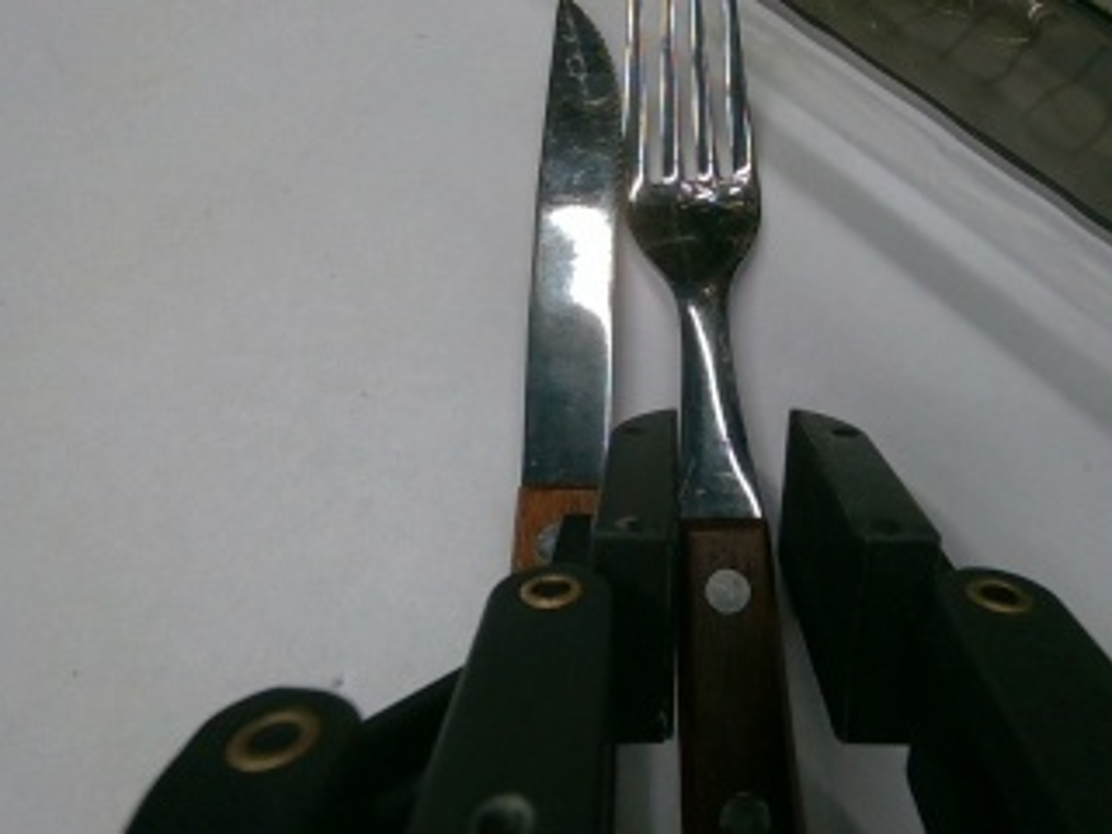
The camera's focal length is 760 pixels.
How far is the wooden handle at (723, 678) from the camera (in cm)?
8.0
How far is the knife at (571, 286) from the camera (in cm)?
13.0
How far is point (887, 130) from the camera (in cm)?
14.1
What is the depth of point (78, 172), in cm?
14.1
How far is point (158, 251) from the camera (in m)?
0.133
